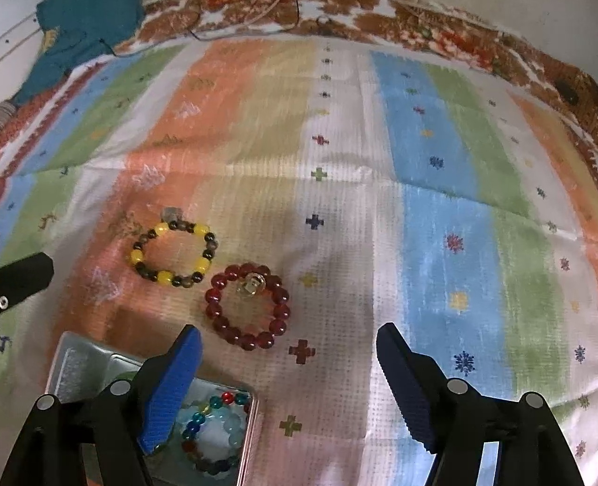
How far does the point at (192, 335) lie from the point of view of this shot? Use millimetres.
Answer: 103 mm
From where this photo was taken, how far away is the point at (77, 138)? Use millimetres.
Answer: 338 mm
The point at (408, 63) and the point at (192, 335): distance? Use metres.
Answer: 0.595 m
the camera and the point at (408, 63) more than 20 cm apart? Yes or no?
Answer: Yes
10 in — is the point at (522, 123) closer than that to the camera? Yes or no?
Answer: No
